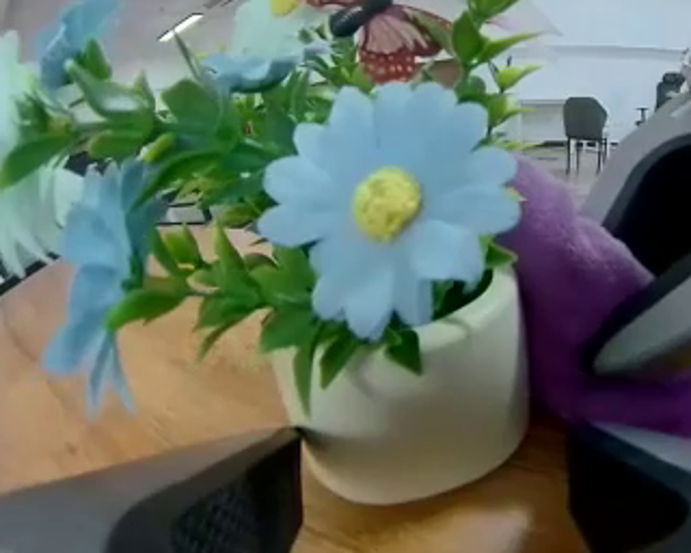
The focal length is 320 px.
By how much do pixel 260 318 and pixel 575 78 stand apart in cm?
482.5

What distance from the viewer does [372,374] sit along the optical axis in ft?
0.278

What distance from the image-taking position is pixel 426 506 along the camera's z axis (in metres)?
0.113

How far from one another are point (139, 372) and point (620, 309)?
294 mm

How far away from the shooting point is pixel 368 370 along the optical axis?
3.34 inches

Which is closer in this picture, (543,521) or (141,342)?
(543,521)

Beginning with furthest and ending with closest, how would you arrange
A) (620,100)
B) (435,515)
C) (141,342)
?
(620,100), (141,342), (435,515)

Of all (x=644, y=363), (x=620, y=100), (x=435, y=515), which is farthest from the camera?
(x=620, y=100)

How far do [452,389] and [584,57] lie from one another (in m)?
4.912

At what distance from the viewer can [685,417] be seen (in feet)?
0.267

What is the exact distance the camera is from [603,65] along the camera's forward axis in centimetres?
281.3

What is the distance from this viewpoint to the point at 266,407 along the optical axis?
180 mm

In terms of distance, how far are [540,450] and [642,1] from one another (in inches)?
204.85

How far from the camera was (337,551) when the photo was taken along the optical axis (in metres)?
0.107

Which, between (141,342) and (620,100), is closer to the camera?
(141,342)

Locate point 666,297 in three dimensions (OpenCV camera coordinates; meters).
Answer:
(0.105, 0.008, 0.075)

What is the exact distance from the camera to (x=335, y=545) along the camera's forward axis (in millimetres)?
109

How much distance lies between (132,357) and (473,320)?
27.2 centimetres

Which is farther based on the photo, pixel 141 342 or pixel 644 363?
pixel 141 342

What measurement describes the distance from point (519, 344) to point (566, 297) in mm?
24

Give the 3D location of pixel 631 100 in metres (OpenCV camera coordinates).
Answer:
(3.580, -2.340, 2.834)

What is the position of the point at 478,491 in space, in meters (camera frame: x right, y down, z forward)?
(0.050, 0.089, 0.111)

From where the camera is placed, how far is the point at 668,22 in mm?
2070
